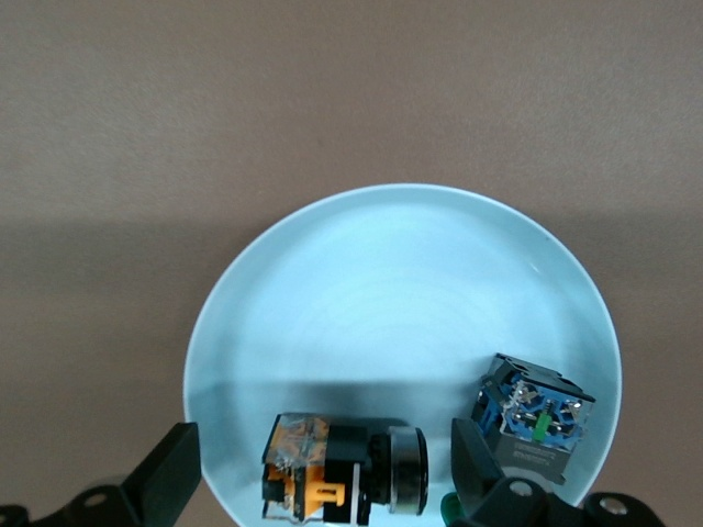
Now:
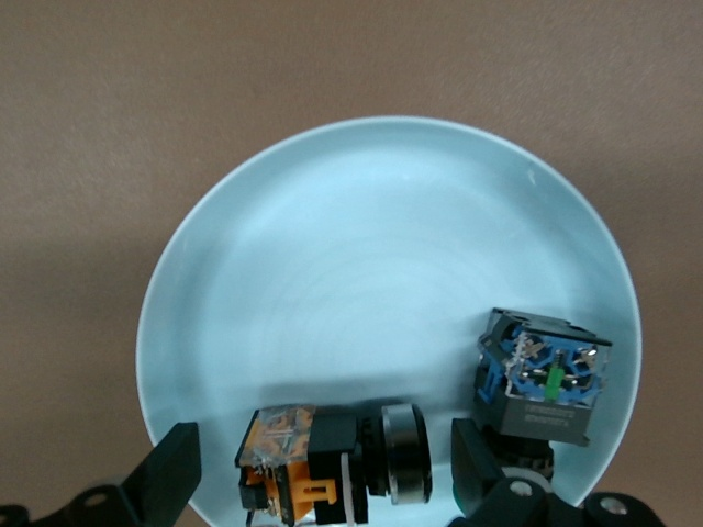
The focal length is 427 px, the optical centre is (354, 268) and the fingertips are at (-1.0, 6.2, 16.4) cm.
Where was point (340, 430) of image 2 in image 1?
[354, 443]
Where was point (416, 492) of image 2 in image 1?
[412, 505]
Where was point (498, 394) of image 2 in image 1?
[492, 430]
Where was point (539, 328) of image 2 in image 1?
[535, 379]
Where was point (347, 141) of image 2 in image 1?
[393, 197]
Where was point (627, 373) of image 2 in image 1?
[605, 424]
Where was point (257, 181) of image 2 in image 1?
[311, 221]
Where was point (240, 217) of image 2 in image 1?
[290, 248]
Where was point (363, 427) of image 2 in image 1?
[371, 442]
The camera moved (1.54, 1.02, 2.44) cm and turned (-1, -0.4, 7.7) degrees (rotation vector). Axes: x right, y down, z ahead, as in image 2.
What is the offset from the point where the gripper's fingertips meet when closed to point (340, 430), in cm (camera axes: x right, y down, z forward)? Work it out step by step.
Match in image 1: (354, 443)
Lens distortion: small
Without the rotation = (354, 443) rotated by (1, 0.4, -7.7) degrees = (380, 433)
Disparity in x = 380 − 340 = 40 px
Pixels from centre = 380 − 354 = 26 px
Depth = (focal length × move right − pixels from centre × move ahead) ÷ disparity = (427 × 1.54 − 26 × 2.44) ÷ 40 = (657.58 − 63.44) ÷ 40 = 594.14 ÷ 40 = 14.9 cm
Right of the camera = (x − centre x) × depth ÷ focal length = (340 − 354) × 14.9 ÷ 427 = -0.5 cm
Down from the camera = (y − centre y) × depth ÷ focal length = (430 − 268) × 14.9 ÷ 427 = 5.7 cm
Offset = (right, down, depth) − fingertips = (-0.5, 5.7, 14.9) − (-1.0, 6.2, 16.4) = (0.5, -0.5, -1.5) cm
If I closed now, would that point be between the fingertips? yes
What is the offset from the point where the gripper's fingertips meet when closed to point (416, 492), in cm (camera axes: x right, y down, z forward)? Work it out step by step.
Match in image 1: (412, 505)
Lens distortion: small
Without the rotation = (412, 505) rotated by (1, 0.4, -7.7) degrees = (445, 486)
Disparity in x = 445 − 416 = 29 px
Pixels from centre = 445 − 354 = 91 px
Depth = (focal length × move right − pixels from centre × move ahead) ÷ disparity = (427 × 1.54 − 91 × 2.44) ÷ 29 = (657.58 − 222.04) ÷ 29 = 435.54 ÷ 29 = 15.0 cm
Right of the camera = (x − centre x) × depth ÷ focal length = (416 − 354) × 15.0 ÷ 427 = 2.2 cm
Down from the camera = (y − centre y) × depth ÷ focal length = (492 − 268) × 15.0 ÷ 427 = 7.9 cm
Offset = (right, down, depth) − fingertips = (2.2, 7.9, 15.0) − (-1.0, 6.2, 16.4) = (3.2, 1.7, -1.4) cm
If I closed now, would that point be between the fingertips? maybe
